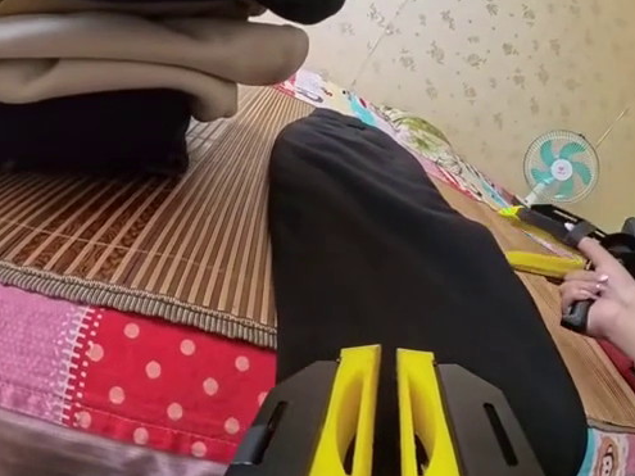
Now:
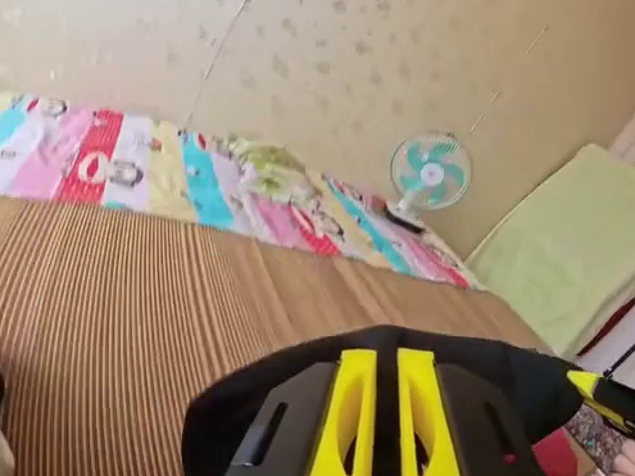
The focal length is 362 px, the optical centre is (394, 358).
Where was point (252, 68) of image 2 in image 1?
[412, 51]
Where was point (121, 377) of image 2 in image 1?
hidden
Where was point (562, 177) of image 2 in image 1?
out of view
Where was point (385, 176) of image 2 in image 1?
[518, 169]
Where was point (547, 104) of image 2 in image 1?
out of view
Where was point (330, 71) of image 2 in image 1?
[479, 65]
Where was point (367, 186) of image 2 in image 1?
[500, 178]
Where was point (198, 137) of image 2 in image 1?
[359, 99]
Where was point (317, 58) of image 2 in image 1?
[469, 52]
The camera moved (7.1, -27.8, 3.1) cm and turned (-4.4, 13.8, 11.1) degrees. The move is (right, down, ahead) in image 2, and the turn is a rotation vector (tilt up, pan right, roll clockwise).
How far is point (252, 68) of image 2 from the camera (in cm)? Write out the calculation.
In image 1: (412, 51)
Lens distortion: too large to triangulate
Depth by eye ≈ 104.0 cm
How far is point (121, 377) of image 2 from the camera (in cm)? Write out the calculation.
In image 1: hidden, so can't triangulate
Depth by eye ≈ 35.3 cm
